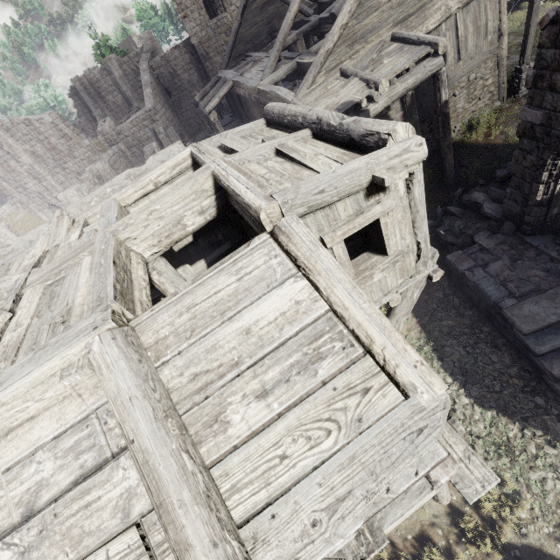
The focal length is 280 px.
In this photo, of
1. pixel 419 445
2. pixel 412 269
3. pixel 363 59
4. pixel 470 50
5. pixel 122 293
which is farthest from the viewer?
pixel 470 50

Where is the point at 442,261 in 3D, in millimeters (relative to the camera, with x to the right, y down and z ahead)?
(6372, -739, 10992)

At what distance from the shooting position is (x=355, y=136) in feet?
14.6

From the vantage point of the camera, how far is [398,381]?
2.80 m

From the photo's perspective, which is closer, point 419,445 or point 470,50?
point 419,445

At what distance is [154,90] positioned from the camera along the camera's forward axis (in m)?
26.9

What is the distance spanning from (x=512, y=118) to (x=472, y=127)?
1554mm

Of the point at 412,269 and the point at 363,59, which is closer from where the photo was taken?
the point at 412,269

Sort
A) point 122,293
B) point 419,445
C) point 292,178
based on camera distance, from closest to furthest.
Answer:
point 419,445
point 122,293
point 292,178

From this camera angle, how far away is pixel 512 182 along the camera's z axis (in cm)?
887

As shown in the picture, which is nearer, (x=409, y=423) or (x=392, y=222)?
(x=409, y=423)

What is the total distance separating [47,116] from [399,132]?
34168mm

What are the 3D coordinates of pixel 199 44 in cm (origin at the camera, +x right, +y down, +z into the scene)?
(-739, -2175, 2583)

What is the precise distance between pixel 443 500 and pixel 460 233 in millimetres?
8863

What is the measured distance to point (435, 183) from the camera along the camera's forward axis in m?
13.1

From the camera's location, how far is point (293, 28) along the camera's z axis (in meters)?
20.1

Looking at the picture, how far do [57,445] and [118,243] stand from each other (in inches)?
121

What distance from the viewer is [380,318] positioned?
293cm

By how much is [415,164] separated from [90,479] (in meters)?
5.49

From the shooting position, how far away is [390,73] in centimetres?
945

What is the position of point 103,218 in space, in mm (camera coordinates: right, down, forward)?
(-3670, -1284, 5828)

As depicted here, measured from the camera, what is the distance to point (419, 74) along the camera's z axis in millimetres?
9484

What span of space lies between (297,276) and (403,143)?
2525mm
